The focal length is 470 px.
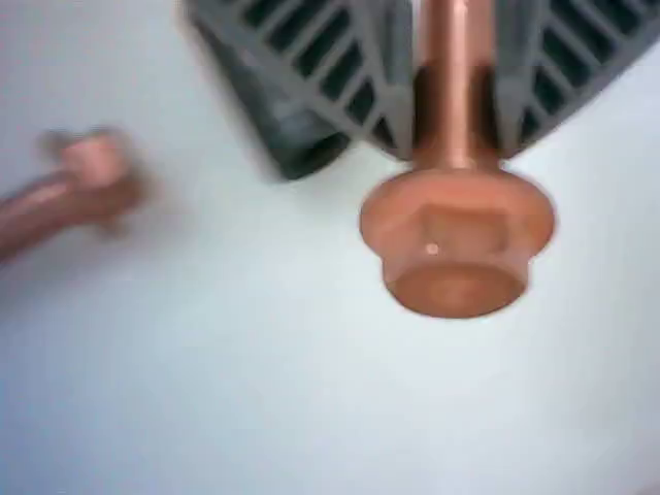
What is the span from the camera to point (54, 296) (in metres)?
0.17

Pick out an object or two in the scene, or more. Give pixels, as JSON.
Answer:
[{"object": "copper bolt", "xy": [456, 242]}]

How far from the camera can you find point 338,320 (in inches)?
6.80

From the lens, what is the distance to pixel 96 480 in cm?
19.7

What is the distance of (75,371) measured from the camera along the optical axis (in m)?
0.18

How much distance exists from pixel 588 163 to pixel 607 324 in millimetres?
60

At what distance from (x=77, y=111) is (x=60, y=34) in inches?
0.92

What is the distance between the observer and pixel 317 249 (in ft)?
0.54

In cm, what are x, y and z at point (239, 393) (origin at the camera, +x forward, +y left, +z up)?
(18.3, 3.1, -5.9)

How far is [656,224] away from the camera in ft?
0.52

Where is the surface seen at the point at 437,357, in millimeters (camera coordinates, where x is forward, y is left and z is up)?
(176, -45, -43)

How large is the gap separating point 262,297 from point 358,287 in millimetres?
35

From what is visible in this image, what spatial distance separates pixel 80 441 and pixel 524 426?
17.8cm

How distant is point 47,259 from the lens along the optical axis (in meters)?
0.17

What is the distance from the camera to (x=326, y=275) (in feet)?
0.55
